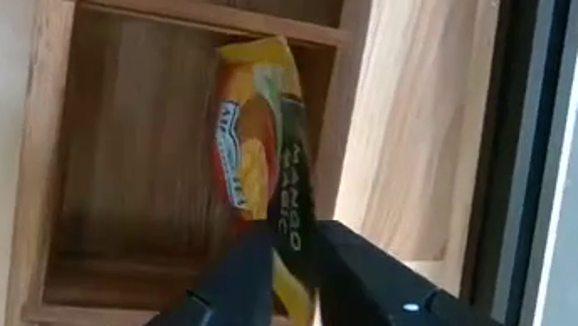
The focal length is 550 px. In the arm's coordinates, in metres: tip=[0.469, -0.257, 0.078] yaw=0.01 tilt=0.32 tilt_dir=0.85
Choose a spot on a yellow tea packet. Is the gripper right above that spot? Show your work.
Yellow tea packet: at (257, 133)
Where the gripper would land: (298, 246)
Offset right in the image ≈ -0.005 m
Offset up in the image ≈ 0.022 m
Image right, in the arm's axes = (cos(yaw), sin(yaw)) = (cos(0.01), sin(0.01)) = (1.000, 0.010)
Image up, in the arm's axes = (-sin(yaw), cos(yaw)) = (-0.010, 1.000)
Move = offset right * image right + offset up * image up = -0.005 * (1.000, 0.010) + 0.022 * (-0.010, 1.000) = (-0.005, 0.022) m
Target = tip + move = (0.469, -0.257) + (-0.005, 0.022) = (0.464, -0.235) m
Length of the move = sqrt((-0.005)^2 + 0.022^2) = 0.023 m
Lined up (within 0.02 m)? 0.023 >= 0.02, so no
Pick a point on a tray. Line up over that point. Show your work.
Tray: at (111, 110)
Where the gripper would land: (298, 246)
Offset right in the image ≈ -0.039 m
Offset up in the image ≈ 0.025 m
Image right, in the arm's axes = (cos(yaw), sin(yaw)) = (cos(0.01), sin(0.01)) = (1.000, 0.010)
Image up, in the arm's axes = (-sin(yaw), cos(yaw)) = (-0.010, 1.000)
Move = offset right * image right + offset up * image up = -0.039 * (1.000, 0.010) + 0.025 * (-0.010, 1.000) = (-0.039, 0.025) m
Target = tip + move = (0.469, -0.257) + (-0.039, 0.025) = (0.430, -0.232) m
Length of the move = sqrt((-0.039)^2 + 0.025^2) = 0.046 m
Lined up before moving (within 0.02 m)? 0.046 >= 0.02, so no
